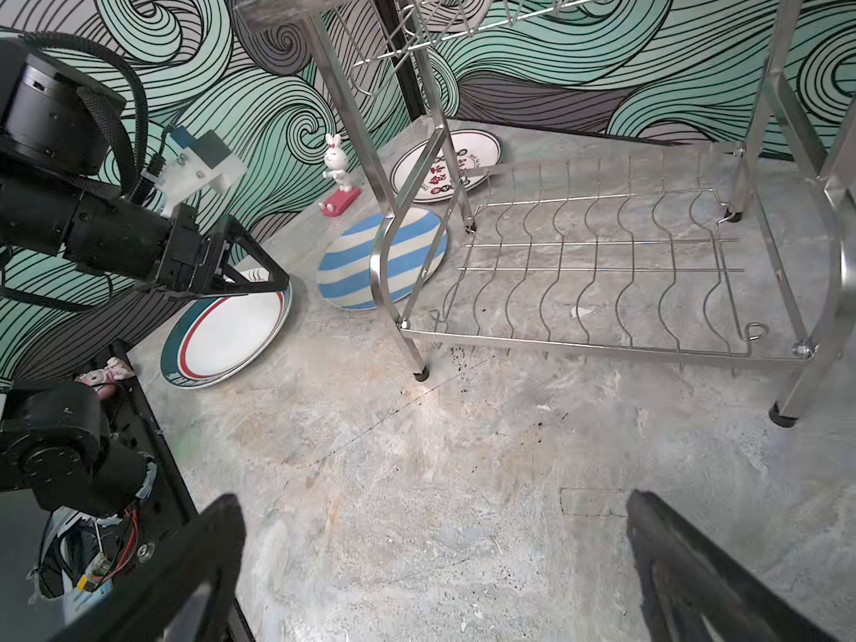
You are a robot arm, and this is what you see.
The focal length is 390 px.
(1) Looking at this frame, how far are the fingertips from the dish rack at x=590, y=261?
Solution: 412 mm
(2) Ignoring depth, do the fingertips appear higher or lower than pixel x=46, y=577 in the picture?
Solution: higher
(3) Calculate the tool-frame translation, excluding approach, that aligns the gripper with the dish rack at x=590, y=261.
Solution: 189 mm right; 85 mm down
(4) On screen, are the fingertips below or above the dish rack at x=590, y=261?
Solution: below
